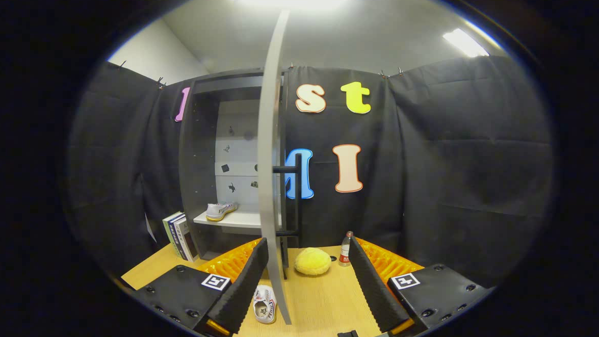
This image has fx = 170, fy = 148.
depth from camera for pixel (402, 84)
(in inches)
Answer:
around 31.1 in
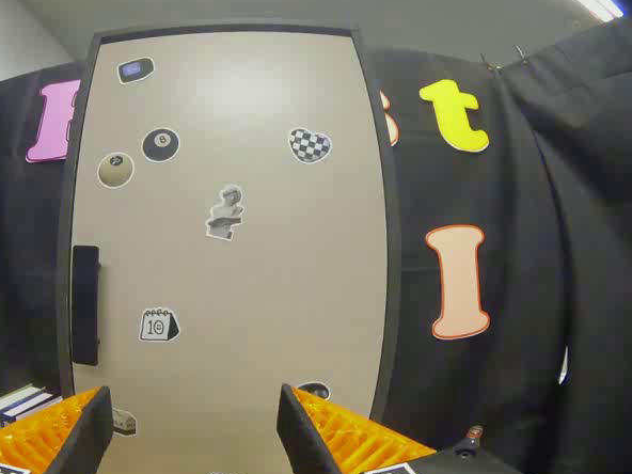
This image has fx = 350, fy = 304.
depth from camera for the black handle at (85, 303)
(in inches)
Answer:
around 12.0 in
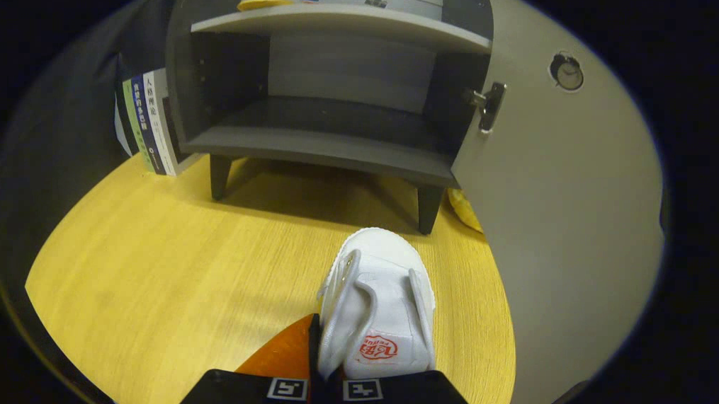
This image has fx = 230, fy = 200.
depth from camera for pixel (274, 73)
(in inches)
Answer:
around 14.8 in
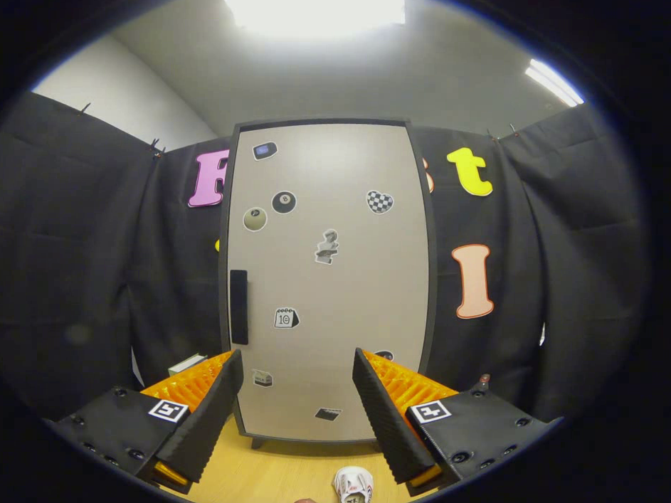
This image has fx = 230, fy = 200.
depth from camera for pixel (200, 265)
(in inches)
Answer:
around 31.5 in
